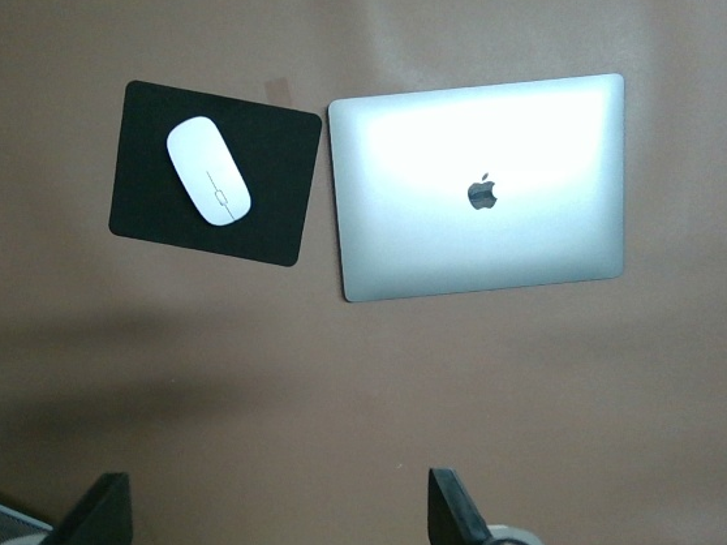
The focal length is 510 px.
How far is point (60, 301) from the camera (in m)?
0.558
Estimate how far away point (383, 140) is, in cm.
52.0
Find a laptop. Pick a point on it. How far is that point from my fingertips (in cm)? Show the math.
Where the fingertips would meet: at (282, 482), depth ≈ 16.4 cm
Laptop: at (487, 187), depth ≈ 52.8 cm
Forward = object depth − fingertip depth = 52.8 − 16.4 = 36.4 cm
Right of the fingertips ≈ 19.2 cm
Down from the fingertips ≈ -17.1 cm
Total distance = √(forward² + right² + down²) = √(36.4² + 19.2² + (-17.1)²) = 44.6 cm
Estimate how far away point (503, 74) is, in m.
0.515
